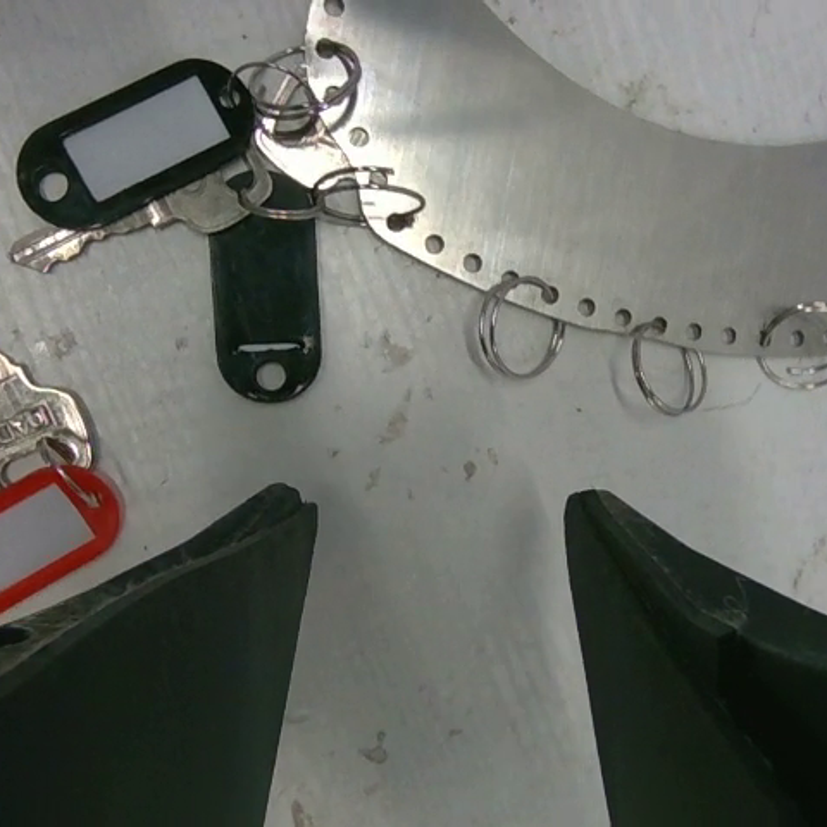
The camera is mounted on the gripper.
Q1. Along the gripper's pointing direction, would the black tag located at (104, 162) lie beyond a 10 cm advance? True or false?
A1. false

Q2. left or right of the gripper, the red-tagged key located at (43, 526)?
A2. Left, I think.

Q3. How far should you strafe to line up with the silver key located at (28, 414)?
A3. Best guess: 8.4 cm to the left.

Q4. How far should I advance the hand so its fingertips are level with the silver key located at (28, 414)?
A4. 1.6 cm from the fingertips.

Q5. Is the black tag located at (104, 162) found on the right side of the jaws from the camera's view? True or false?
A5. false

